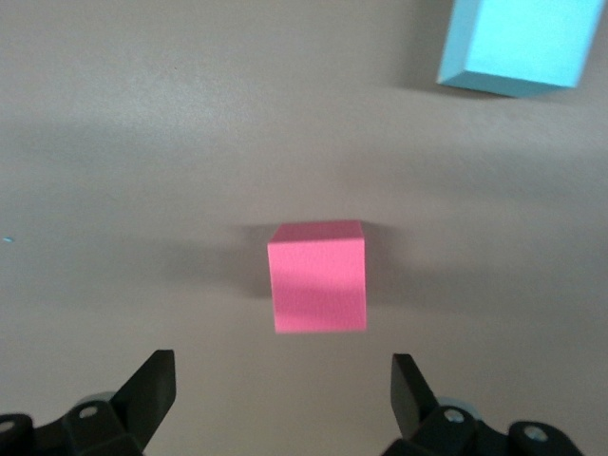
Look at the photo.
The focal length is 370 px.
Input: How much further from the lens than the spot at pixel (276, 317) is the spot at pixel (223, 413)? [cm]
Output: 9.4 cm.
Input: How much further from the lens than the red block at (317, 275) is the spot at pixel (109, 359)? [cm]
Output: 9.6 cm.
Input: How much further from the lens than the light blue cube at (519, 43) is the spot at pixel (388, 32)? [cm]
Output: 5.6 cm.
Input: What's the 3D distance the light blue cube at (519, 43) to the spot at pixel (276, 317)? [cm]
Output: 20.5 cm.
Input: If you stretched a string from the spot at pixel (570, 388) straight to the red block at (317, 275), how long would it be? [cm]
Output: 24.4 cm.
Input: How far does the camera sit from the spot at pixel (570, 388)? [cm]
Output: 30.0 cm.
